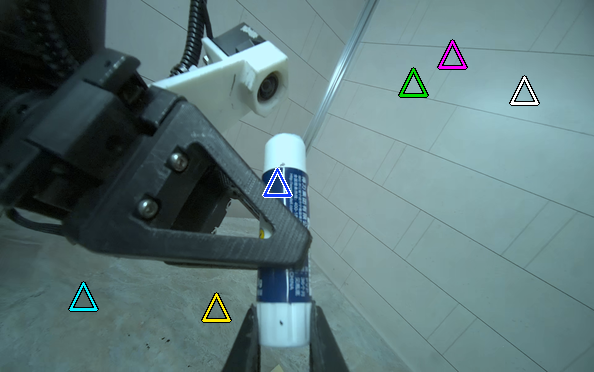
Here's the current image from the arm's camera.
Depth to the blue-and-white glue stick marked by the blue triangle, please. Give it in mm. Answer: 102 millimeters
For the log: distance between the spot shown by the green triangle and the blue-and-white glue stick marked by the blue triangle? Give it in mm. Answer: 709 millimeters
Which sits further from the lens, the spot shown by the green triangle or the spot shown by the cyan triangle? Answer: The spot shown by the green triangle
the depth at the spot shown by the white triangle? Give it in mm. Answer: 452 millimeters
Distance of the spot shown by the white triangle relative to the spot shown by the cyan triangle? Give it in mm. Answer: 916 millimeters
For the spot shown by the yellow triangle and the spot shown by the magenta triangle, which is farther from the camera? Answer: The spot shown by the magenta triangle
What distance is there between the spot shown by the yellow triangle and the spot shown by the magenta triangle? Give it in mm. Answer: 813 millimeters
